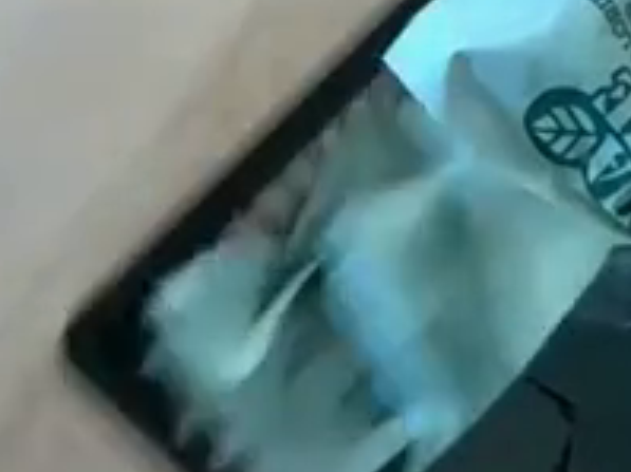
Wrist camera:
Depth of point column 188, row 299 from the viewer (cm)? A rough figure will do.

23

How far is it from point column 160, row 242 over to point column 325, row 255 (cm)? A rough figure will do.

4

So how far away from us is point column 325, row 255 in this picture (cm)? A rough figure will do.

23

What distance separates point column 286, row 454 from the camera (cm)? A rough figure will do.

22

